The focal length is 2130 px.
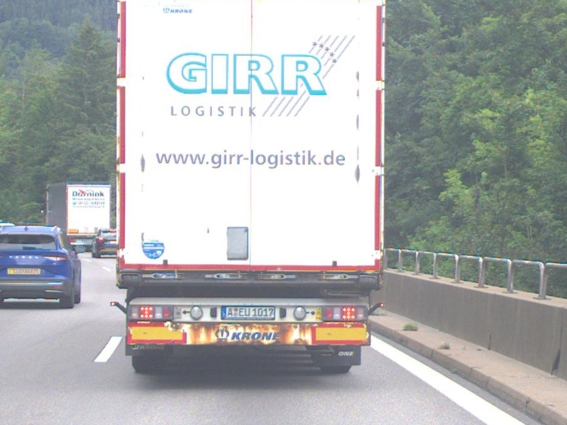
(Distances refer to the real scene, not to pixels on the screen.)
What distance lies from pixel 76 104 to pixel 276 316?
8.86 ft

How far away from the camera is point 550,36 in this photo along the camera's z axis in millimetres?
44662

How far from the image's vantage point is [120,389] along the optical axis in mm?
21085

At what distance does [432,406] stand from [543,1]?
26.5 meters

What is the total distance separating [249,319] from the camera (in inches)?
790

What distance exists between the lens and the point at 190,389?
21216mm

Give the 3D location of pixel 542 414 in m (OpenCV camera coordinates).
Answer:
(2.27, 1.76, 18.57)

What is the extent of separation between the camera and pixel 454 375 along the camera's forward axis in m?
23.5

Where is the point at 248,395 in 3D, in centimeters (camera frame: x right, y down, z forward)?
(-33, 175, 2038)

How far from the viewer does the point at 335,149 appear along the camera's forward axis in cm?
1966

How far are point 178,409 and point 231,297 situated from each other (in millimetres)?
4636

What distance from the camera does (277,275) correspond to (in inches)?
772

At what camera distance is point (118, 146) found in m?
19.5

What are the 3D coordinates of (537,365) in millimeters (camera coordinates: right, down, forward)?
(2775, 1655, 23155)

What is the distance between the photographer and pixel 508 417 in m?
18.2
